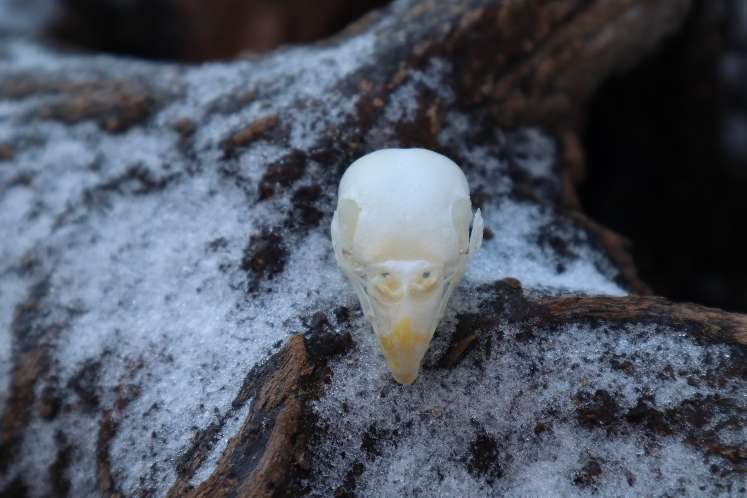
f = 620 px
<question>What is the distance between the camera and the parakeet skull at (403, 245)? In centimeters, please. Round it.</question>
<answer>Around 6 centimeters</answer>
